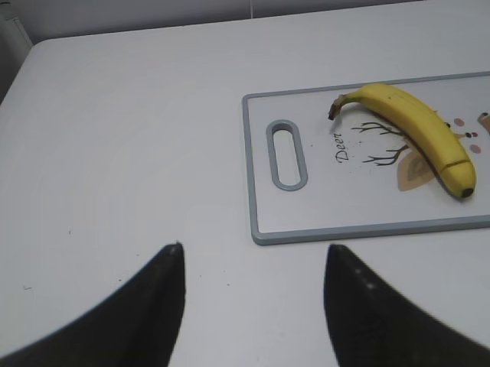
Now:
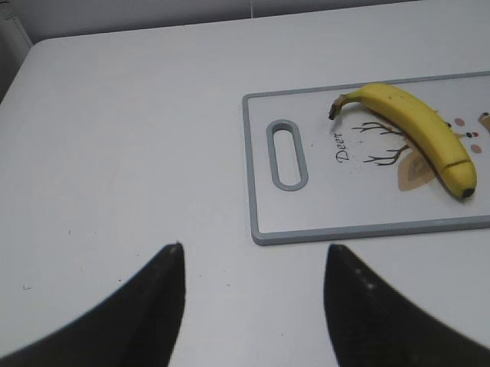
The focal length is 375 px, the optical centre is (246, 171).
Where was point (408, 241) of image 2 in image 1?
[407, 241]
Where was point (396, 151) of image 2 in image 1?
[395, 151]
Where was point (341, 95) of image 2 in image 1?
[340, 96]
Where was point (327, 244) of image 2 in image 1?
[327, 244]
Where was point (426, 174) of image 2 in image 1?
[426, 174]
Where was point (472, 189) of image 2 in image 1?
[471, 189]
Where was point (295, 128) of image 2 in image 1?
[294, 129]
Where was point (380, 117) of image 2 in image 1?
[380, 117]
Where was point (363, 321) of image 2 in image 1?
on the gripper
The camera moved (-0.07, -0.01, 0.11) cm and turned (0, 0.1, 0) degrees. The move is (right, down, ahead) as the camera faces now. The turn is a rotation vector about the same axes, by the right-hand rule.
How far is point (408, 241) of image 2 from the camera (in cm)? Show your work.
Match in image 1: (407, 241)
Lens distortion: small
Without the rotation = (407, 241) rotated by (0, -0.1, 0) degrees = (406, 241)
Shift in x = 406 - 408 = -2 px, too small to triangulate
Depth by eye ~ 36.5 cm
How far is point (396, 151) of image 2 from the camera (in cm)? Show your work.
Match in image 1: (395, 151)
Lens distortion: small
Without the rotation = (395, 151) rotated by (0, -0.1, 0) degrees = (394, 151)
Shift in x = 394 - 396 = -2 px, too small to triangulate
Depth by eye ~ 42.7 cm
